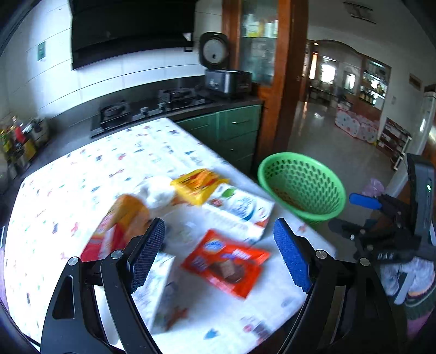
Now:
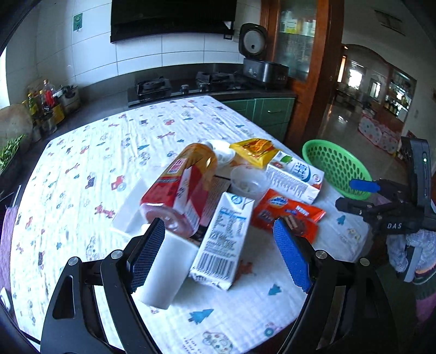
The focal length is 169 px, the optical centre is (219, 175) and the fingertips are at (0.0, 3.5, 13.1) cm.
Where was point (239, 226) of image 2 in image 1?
[155, 286]
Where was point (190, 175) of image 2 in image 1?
[113, 235]
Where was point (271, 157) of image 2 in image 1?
[210, 193]
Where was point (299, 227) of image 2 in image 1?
[237, 273]
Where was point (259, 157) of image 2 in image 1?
[197, 195]
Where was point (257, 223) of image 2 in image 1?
[192, 270]
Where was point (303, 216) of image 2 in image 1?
[243, 260]
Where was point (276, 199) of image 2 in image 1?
[213, 243]
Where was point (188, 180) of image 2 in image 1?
[111, 241]
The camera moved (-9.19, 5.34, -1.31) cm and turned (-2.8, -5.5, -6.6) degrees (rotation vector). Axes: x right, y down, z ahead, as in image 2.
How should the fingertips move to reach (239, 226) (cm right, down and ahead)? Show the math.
Match in image 1: (155, 286)
Lens distortion: too large to triangulate
Estimated depth ≈ 17.6 cm
Right of the camera ≈ 2.1 cm
Down from the camera ≈ 5.5 cm
From the fingertips = (right, down, depth) - fingertips = (2.1, 5.5, 17.6) - (0.0, 3.5, 13.1) = (2.1, 2.0, 4.5) cm
Between the fingers? no
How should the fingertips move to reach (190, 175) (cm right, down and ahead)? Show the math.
Match in image 1: (113, 235)
Lens distortion: too large to triangulate
Estimated depth ≈ 20.3 cm
Right of the camera = (x - centre x) × depth / focal length = (190 - 219) × 20.3 / 169 = -3.5 cm
Down from the camera = (y - centre y) × depth / focal length = (175 - 175) × 20.3 / 169 = 0.0 cm
From the fingertips = (right, down, depth) - fingertips = (-3.5, 0.0, 20.3) - (0.0, 3.5, 13.1) = (-3.5, -3.5, 7.2) cm
Between the fingers? no
